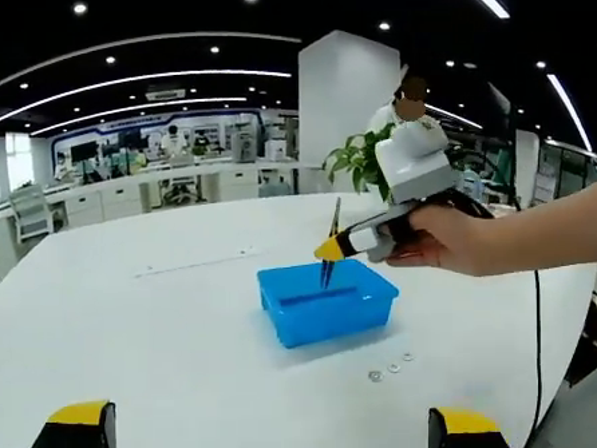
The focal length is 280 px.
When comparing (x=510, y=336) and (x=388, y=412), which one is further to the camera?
(x=510, y=336)

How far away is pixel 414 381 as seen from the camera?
0.842 feet

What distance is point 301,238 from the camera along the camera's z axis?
69.4cm

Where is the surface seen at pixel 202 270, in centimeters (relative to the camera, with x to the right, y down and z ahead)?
(-18.2, 8.7, 51.1)

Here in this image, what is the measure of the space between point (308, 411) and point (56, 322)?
41.6 centimetres

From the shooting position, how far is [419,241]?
276mm

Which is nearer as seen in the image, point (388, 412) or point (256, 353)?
point (388, 412)

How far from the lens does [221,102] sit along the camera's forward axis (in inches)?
196.73

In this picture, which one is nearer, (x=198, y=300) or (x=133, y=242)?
(x=198, y=300)

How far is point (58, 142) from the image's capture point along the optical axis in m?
3.955

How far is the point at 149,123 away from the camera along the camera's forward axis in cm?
457.8

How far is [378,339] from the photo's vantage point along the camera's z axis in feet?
1.089

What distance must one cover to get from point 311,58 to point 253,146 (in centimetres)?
138.4

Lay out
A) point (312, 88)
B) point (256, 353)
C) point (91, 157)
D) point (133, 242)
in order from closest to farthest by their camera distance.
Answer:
point (256, 353) → point (133, 242) → point (312, 88) → point (91, 157)

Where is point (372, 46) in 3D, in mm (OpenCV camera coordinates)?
(925, -2197, 2864)

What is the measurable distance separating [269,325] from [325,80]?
10.663ft

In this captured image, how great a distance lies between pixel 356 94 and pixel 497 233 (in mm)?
3172

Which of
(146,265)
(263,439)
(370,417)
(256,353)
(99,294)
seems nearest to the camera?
(263,439)

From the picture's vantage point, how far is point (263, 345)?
0.316 m

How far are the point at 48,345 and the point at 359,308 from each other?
44.7 cm

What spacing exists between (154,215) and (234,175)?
174.0 centimetres

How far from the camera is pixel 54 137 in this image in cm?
388.4

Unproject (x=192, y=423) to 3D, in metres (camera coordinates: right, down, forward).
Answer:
(-0.097, 0.181, 0.198)
